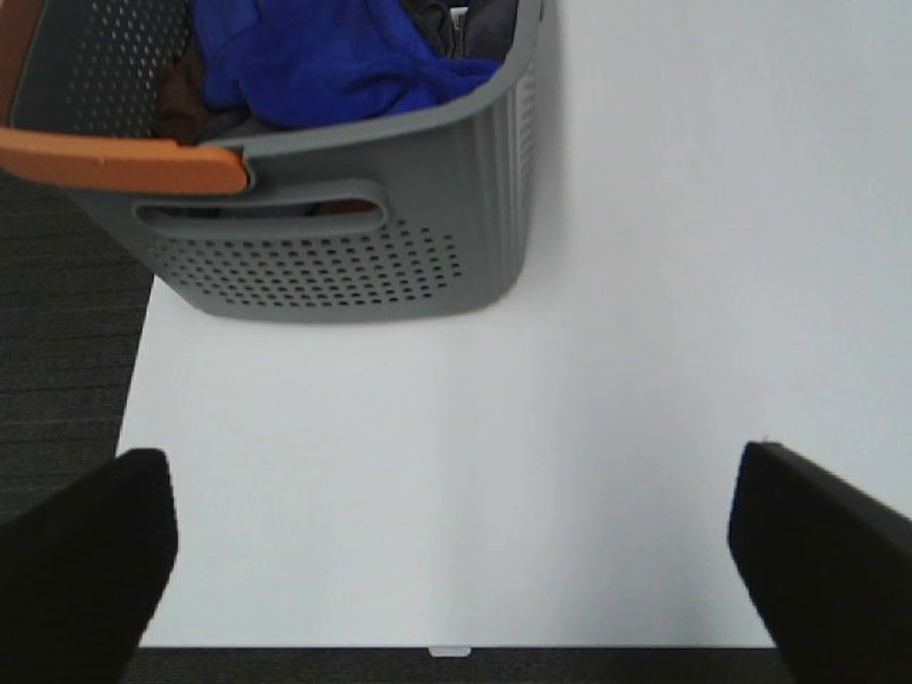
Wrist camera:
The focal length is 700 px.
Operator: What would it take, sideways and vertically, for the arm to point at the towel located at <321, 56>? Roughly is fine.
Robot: Left by 3 inches / up by 3 inches.
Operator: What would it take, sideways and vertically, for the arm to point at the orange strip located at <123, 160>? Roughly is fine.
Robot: Left by 5 inches / up by 1 inch.
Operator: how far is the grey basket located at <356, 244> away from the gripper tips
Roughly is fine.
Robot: 10 inches.
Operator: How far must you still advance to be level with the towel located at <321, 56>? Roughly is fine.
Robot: 15 inches.
